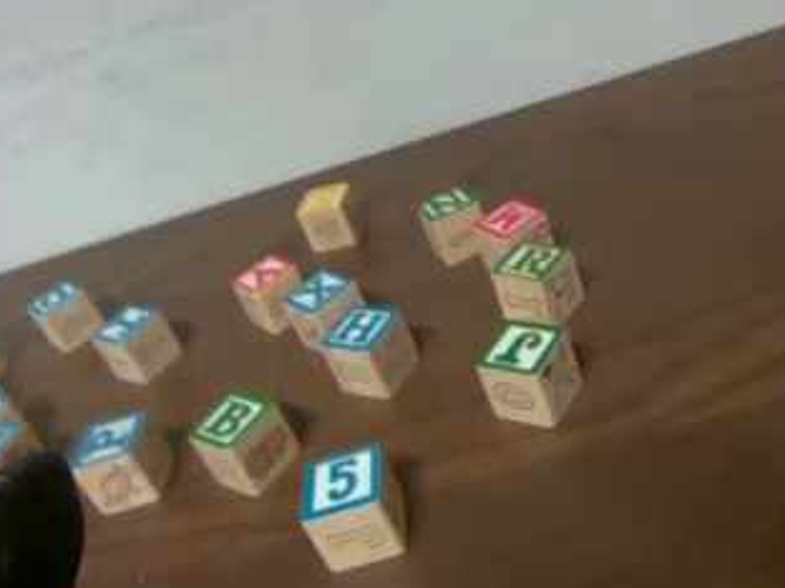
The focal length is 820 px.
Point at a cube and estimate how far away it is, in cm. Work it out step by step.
Pixel: (527, 365)
Edges: (529, 322), (529, 423)
Size in pixels = 423 - 322 = 101 px
Actual size ~ 4.1 cm
Distance = focal length * actual size / size in pixels = 820 * 4.1 / 101 = 33.3 cm
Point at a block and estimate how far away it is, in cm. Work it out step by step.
Pixel: (353, 508)
Edges: (336, 454), (368, 563)
Size in pixels = sqrt((368 - 336)**2 + (563 - 454)**2) = 114 px
Actual size ~ 4.1 cm
Distance = focal length * actual size / size in pixels = 820 * 4.1 / 114 = 29.5 cm
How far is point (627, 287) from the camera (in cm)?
39.9
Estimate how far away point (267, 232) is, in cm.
56.8
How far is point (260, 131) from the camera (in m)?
0.611
